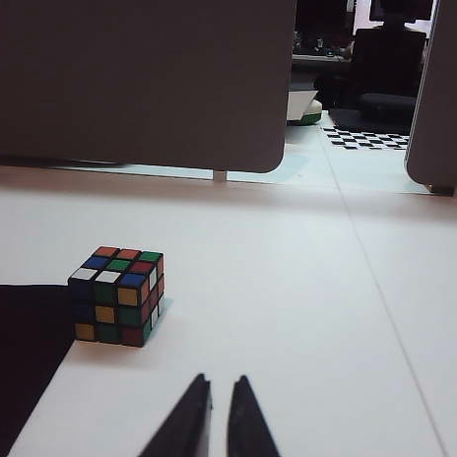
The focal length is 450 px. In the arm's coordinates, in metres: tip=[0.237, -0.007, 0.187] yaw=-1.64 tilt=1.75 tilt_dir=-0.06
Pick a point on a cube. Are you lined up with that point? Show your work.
Cube: at (117, 287)
Where the gripper would land, going straight down: below the image
Error right in the image: about -0.103 m
Error up in the image: about 0.223 m
Image right, in the arm's axes = (cos(yaw), sin(yaw)) = (cos(-1.64), sin(-1.64)) = (-0.069, -0.998)
Image up, in the arm's axes = (-sin(yaw), cos(yaw)) = (0.998, -0.069)
Move = error right * image right + error up * image up = -0.103 * (-0.069, -0.998) + 0.223 * (0.998, -0.069) = (0.230, 0.087) m
New position = tip + move = (0.237, -0.007) + (0.230, 0.087) = (0.467, 0.080) m
Length of the move = sqrt(0.230^2 + 0.087^2) = 0.246 m
Lined up (within 0.02 m)? 0.246 >= 0.02, so no
